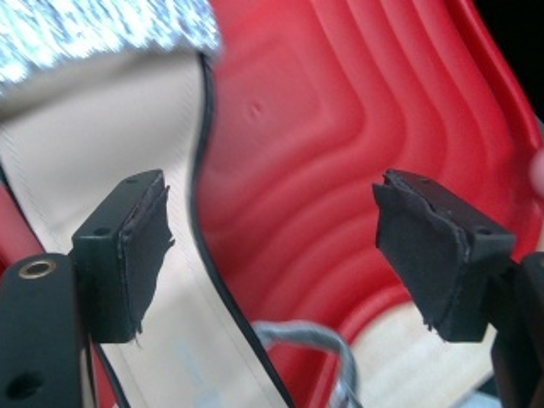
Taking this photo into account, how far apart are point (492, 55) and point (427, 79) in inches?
1.49

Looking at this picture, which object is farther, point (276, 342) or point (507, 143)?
point (507, 143)

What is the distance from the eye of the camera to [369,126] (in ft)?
0.62

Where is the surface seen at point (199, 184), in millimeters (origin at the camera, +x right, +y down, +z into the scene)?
(-31, -8, 155)

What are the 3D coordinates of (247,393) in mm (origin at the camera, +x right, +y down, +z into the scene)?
(-9, 66, 128)

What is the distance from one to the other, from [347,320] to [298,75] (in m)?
0.12

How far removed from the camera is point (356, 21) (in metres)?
0.18

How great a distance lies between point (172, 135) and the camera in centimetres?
14.3

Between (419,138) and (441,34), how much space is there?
5.7 cm

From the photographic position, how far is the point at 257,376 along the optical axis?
128 millimetres

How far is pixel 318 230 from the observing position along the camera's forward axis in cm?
18.0

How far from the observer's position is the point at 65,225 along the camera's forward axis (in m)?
0.14

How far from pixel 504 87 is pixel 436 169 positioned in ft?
0.20

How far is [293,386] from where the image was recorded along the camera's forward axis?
0.17 metres

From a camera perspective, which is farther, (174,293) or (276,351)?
(276,351)

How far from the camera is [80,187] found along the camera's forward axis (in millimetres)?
141

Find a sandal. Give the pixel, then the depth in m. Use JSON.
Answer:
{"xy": [97, 170], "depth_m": 0.141}

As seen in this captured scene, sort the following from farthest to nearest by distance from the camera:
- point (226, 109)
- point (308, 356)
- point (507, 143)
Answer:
1. point (507, 143)
2. point (308, 356)
3. point (226, 109)
